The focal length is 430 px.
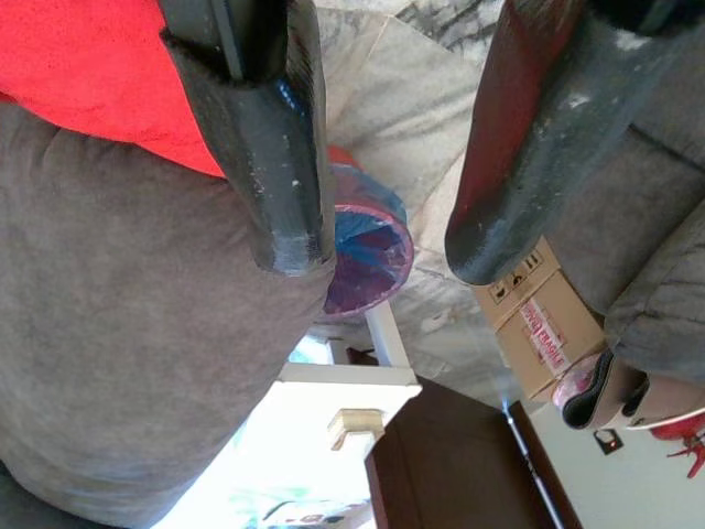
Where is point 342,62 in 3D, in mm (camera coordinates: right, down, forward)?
(-23, -365, 762)

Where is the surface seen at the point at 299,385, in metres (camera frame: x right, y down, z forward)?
(-0.107, 0.222, 0.832)

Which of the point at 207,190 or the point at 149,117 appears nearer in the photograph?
the point at 149,117

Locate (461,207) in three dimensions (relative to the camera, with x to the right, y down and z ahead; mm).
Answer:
(24, -14, 98)

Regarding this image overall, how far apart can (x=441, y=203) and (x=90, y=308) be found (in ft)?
2.759

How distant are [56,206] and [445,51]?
0.704m

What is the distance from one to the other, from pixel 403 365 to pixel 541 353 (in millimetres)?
291

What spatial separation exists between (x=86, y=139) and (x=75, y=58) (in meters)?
0.069

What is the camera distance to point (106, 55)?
0.787ft

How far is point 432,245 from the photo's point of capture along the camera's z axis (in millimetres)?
1129

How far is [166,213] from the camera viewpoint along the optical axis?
0.295 meters

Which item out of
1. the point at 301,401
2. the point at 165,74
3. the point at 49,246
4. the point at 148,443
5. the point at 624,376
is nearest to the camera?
the point at 165,74

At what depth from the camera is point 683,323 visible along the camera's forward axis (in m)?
0.521

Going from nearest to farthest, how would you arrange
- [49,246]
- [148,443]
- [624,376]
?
[49,246] < [148,443] < [624,376]

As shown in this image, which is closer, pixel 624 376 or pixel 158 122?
pixel 158 122

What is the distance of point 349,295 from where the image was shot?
0.843 metres

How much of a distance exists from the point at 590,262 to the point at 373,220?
33.5cm

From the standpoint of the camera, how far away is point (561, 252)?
702 mm

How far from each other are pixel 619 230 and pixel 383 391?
0.540 meters

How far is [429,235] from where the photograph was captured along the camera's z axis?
3.612 feet

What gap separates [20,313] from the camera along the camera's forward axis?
34.8 cm

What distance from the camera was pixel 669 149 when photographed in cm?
59.0

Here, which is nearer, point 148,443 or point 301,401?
point 148,443
